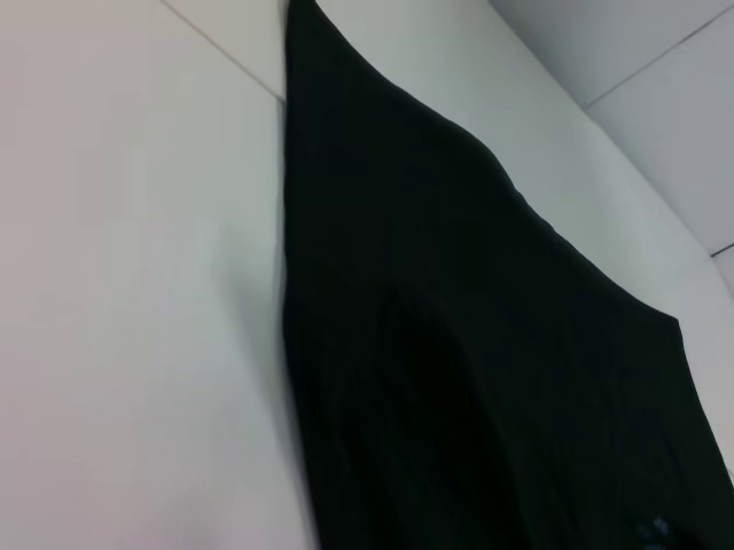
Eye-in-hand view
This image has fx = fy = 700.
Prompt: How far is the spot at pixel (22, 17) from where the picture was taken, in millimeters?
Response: 249

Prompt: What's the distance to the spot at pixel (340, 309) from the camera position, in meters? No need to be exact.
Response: 0.29

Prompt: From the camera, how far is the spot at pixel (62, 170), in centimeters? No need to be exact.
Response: 23

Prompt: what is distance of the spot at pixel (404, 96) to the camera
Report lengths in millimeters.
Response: 479

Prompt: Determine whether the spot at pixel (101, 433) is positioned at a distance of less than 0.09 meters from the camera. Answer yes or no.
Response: No.

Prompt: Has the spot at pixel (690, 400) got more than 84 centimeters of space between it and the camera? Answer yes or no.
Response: No.

